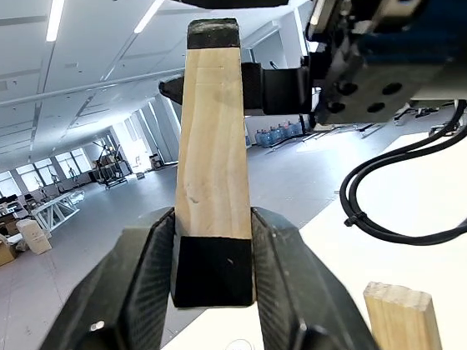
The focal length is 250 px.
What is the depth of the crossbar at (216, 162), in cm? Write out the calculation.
Actual size ≈ 2.9 cm
Endpoints: (179, 164), (247, 162)
Size in pixels = √((247 − 179)² + (164 − 162)²) = 68 px
Distance = focal length × actual size / size in pixels = 250 × 2.9 / 68 = 10.7 cm
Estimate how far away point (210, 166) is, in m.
0.10
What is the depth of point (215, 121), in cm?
11.1
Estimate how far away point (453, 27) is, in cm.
11.0
